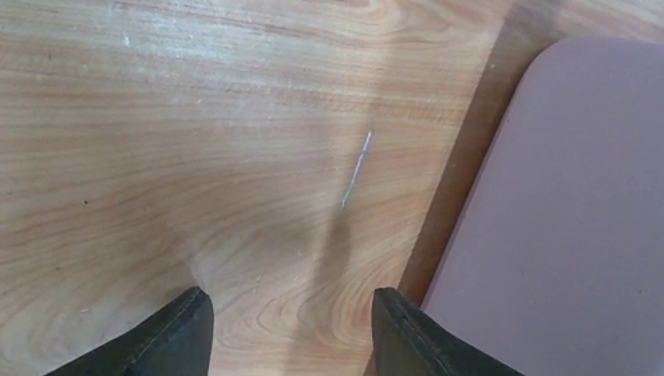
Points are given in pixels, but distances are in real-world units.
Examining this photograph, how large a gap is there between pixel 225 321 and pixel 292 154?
0.05 meters

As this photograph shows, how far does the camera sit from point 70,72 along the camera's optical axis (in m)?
0.11

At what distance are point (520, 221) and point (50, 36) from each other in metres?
0.12

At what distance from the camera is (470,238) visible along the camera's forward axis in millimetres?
168

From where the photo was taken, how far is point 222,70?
0.420 ft

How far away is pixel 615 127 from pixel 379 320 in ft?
0.23

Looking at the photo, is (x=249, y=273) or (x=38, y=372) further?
(x=249, y=273)

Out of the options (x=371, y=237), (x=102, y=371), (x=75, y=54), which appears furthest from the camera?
(x=371, y=237)

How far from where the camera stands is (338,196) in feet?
0.53

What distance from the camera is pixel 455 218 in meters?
0.20

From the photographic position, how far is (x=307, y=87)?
0.14 m

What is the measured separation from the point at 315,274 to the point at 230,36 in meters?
0.07

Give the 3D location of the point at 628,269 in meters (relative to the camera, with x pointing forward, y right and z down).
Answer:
(0.129, 0.064, 0.018)

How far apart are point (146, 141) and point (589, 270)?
105mm

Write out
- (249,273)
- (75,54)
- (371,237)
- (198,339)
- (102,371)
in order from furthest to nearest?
(371,237)
(249,273)
(198,339)
(75,54)
(102,371)

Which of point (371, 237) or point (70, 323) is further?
point (371, 237)

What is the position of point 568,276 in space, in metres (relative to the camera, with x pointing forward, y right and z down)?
(0.141, 0.056, 0.021)

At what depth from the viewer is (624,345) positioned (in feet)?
0.42

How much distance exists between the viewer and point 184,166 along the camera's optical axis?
13.2 centimetres

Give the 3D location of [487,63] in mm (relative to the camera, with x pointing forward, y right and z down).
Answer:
(175, 45, -36)

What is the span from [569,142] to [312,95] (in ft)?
0.21

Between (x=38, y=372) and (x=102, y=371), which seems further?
(x=38, y=372)

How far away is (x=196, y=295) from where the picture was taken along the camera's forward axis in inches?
5.08
